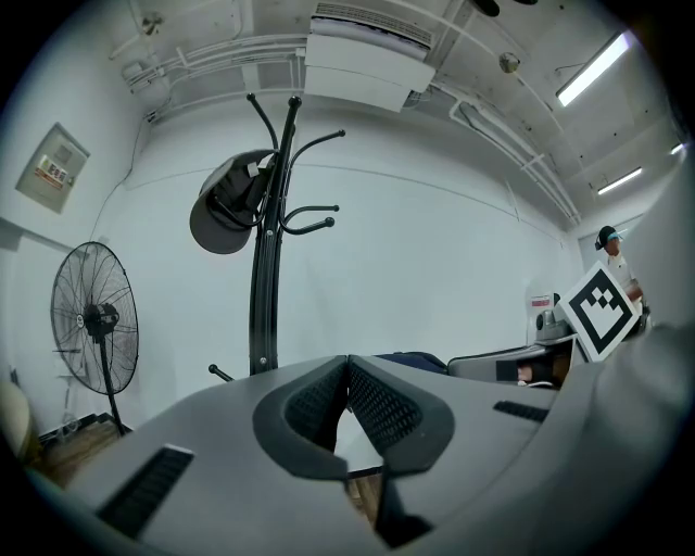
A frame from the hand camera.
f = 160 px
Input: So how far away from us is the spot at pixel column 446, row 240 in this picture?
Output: About 1.163 m.
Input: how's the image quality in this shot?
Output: it's a bit soft, with strong fisheye distortion and dark corners.
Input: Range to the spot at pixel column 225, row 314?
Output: Depth: 0.754 m.
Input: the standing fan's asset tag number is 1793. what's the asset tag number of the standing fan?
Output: the standing fan's asset tag number is 1793.
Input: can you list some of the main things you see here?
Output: coat rack, cap, fan, ceiling air conditioner, marker board, person
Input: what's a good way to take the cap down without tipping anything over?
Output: grip the brim and lift it gently off the hook
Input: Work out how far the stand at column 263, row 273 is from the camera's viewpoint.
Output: Approximately 0.303 m.
